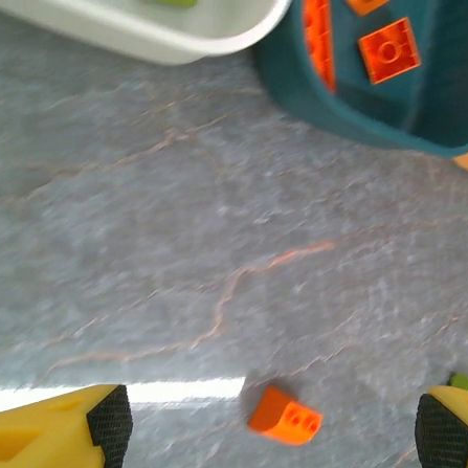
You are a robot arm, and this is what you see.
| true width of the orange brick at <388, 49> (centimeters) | 4 |
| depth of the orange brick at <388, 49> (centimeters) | 28 |
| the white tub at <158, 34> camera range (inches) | 6 |
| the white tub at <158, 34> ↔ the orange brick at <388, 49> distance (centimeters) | 18 |
